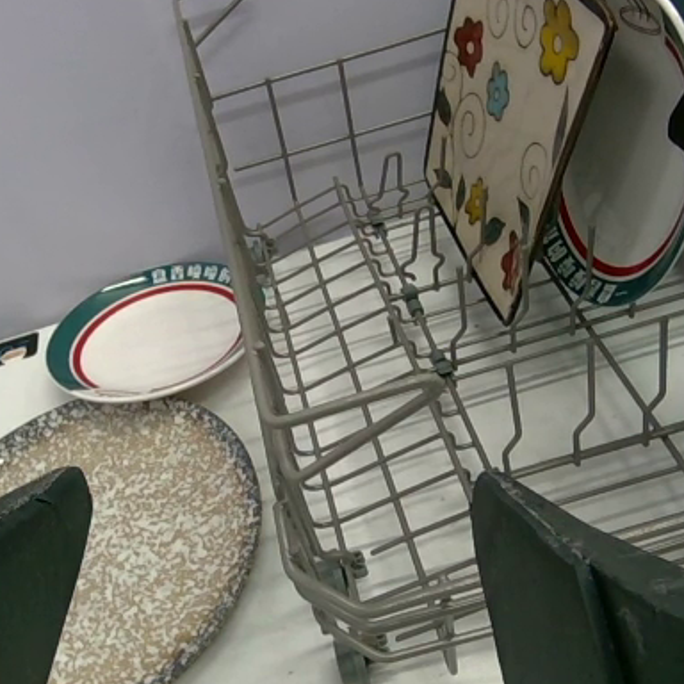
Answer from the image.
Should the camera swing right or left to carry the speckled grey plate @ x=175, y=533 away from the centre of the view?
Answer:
right
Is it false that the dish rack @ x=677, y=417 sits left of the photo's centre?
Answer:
yes
